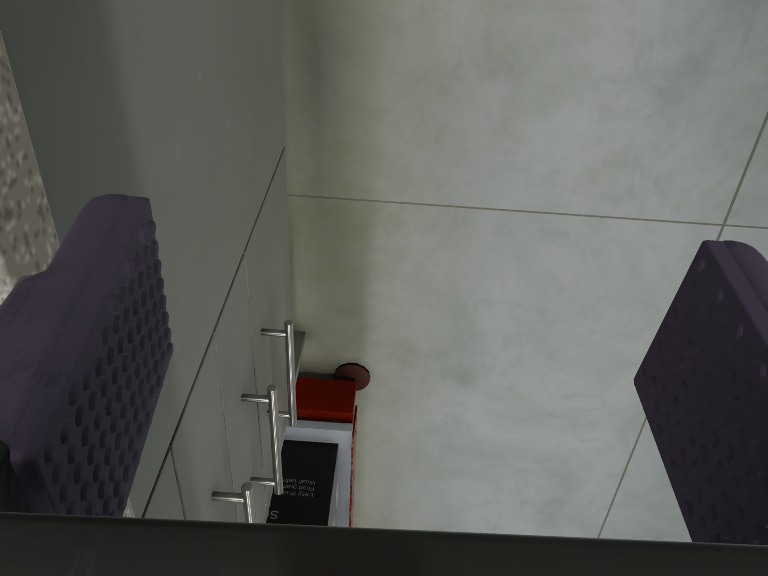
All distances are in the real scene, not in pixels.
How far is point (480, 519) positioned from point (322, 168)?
1.061 meters

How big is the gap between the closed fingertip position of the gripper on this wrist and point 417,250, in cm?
118.6

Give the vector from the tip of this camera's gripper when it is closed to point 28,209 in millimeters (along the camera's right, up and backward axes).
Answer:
(-136, 31, -121)

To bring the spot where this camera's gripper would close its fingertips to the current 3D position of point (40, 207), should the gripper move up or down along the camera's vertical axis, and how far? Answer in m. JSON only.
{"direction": "up", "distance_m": 0.032}

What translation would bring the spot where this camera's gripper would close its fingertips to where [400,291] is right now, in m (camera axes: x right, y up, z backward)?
(0.026, -0.005, -1.243)

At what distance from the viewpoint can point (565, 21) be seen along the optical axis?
3.451ft

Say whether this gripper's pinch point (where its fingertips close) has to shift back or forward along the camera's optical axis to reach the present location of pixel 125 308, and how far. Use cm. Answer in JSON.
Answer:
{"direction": "back", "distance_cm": 2.6}

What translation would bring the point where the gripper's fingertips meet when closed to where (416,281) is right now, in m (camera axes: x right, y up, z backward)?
(0.057, 0.015, -1.226)

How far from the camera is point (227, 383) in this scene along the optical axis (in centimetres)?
76.5

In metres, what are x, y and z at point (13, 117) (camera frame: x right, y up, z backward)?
(-0.127, 0.058, -0.238)

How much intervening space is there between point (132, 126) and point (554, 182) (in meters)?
0.899

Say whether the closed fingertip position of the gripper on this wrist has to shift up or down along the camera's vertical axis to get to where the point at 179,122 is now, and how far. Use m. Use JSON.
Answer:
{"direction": "up", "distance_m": 0.130}

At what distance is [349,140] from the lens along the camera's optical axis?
118.7 centimetres

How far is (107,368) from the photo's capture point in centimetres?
9.9

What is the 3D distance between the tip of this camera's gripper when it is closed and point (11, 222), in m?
0.177

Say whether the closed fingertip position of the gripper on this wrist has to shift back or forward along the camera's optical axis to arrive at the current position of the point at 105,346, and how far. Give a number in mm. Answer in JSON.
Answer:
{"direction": "back", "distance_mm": 33}

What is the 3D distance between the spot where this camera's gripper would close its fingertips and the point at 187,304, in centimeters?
49.5

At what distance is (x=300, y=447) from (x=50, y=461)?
1.366 meters

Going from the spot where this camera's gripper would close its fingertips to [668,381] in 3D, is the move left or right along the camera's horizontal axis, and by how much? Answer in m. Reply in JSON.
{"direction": "right", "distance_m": 0.046}

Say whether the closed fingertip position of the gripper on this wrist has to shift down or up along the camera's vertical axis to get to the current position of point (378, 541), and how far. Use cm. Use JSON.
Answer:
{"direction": "down", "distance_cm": 2.2}
